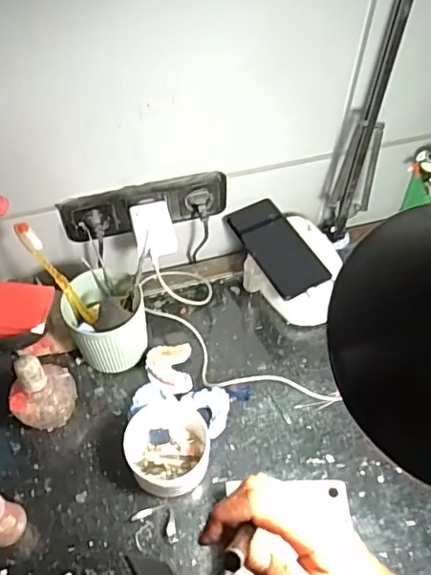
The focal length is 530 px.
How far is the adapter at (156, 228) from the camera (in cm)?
70.4
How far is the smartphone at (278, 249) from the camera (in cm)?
73.5
